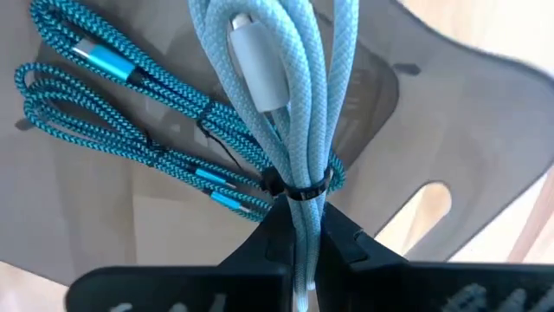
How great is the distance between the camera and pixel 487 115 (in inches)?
6.51

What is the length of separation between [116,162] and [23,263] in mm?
117

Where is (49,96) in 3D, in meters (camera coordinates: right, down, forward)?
(-0.118, -0.032, 0.147)

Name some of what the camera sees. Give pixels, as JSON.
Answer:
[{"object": "pale cable", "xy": [294, 103]}]

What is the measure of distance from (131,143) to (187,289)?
145mm

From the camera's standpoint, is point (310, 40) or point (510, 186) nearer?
point (310, 40)

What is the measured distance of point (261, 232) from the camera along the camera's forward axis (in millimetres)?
73

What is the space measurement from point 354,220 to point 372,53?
0.11 meters

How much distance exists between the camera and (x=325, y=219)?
0.08 meters

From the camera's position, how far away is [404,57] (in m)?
0.15

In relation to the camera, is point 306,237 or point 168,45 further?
point 168,45

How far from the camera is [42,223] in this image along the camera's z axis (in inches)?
7.41

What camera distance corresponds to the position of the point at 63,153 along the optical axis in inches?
6.63

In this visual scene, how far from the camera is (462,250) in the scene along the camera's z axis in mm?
208

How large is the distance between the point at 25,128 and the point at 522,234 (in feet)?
1.10

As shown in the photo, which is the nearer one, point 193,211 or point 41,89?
point 41,89

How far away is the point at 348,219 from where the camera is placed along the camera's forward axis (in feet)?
0.27

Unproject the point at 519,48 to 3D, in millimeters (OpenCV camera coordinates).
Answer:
(133, -58, 150)
